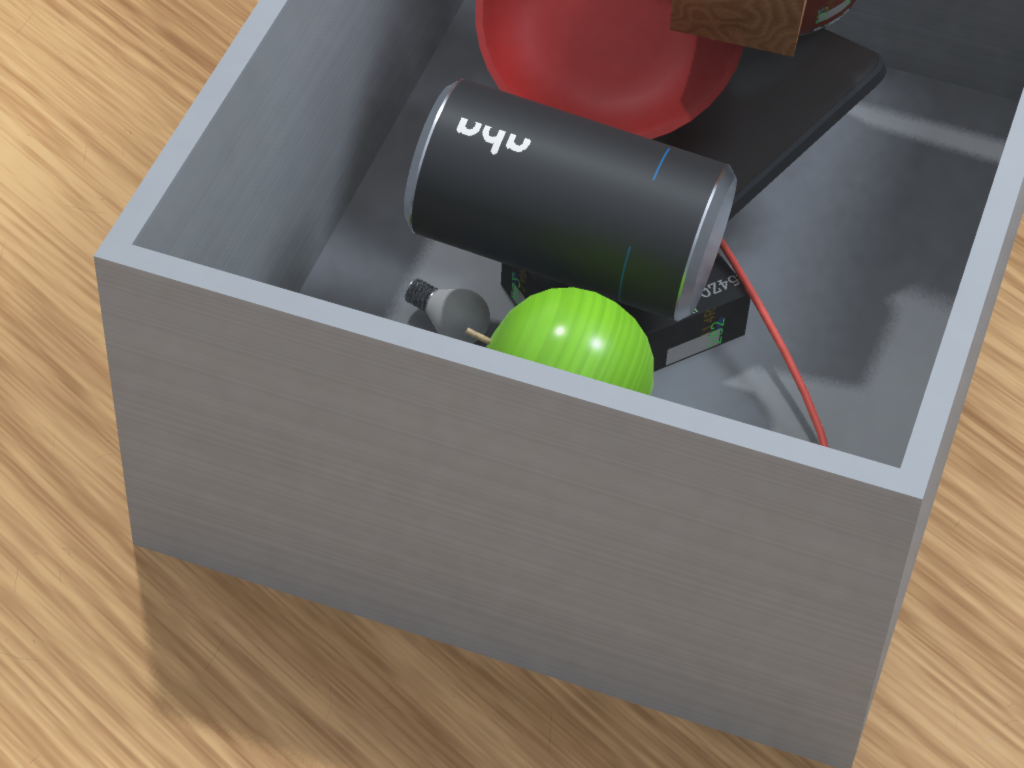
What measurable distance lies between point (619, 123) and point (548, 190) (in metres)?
0.093

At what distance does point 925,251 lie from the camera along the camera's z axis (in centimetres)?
111.5

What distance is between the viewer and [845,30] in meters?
1.187

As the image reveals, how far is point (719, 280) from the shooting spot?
1.060 m

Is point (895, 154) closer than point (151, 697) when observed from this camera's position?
No

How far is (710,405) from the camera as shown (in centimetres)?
105.2

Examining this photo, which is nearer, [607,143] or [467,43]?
[607,143]

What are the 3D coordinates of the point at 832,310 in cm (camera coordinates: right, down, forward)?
(14.2, -3.3, 109.0)

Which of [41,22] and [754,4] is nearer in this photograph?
[754,4]

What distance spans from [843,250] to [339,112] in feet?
0.776

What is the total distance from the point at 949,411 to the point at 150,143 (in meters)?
0.461

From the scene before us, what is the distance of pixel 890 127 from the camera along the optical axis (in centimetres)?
116.7

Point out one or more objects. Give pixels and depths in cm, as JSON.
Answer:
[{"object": "can", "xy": [569, 198], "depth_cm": 96.4}]

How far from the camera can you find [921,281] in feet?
3.619

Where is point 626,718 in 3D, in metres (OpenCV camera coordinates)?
(0.044, 0.129, 0.952)

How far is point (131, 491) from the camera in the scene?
96.9 cm

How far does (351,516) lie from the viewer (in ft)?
3.051

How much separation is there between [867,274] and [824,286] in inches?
0.85
